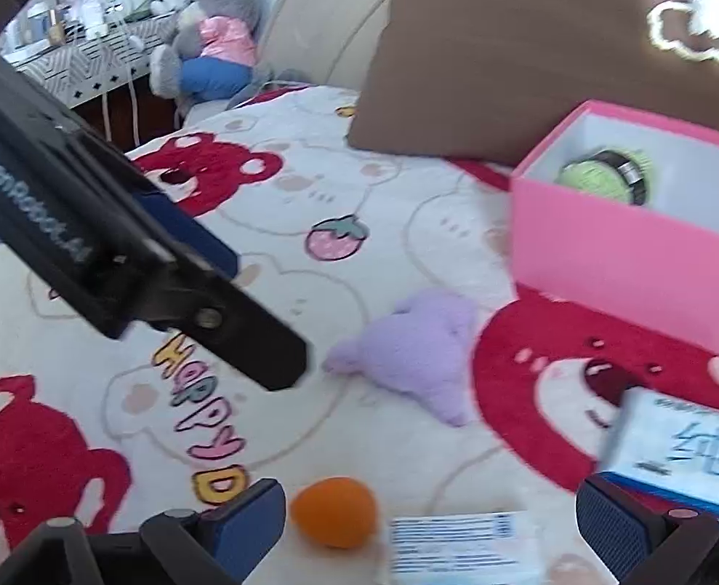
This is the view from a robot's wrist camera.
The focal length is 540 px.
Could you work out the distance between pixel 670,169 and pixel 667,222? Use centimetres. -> Looks like 21.3 cm.
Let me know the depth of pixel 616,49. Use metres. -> Around 0.495 m.
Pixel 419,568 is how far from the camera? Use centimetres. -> 25.0 cm or so.
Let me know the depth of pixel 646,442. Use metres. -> The depth is 0.303 m.
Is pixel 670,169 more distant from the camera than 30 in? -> no
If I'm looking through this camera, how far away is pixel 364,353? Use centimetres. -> I'd estimate 38.3 cm.
